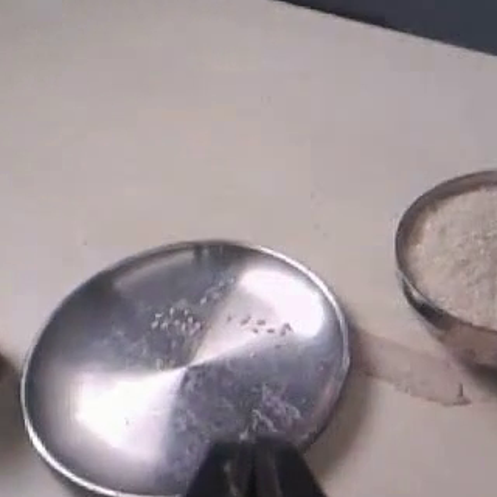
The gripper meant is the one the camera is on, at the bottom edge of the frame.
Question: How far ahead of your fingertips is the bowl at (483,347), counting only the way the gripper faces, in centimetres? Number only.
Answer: 25.7

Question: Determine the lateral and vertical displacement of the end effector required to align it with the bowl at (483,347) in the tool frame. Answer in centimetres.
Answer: 12.0 right, 9.5 down

